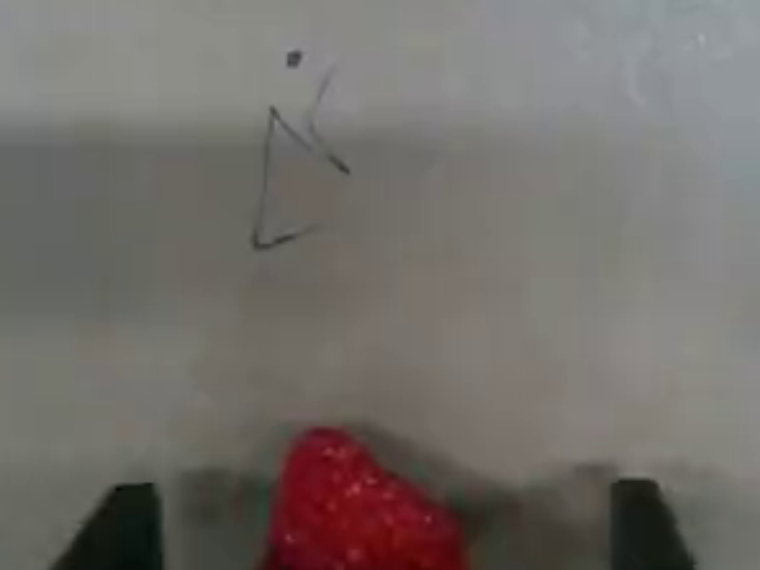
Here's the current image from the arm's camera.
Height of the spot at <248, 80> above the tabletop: 0.0 cm
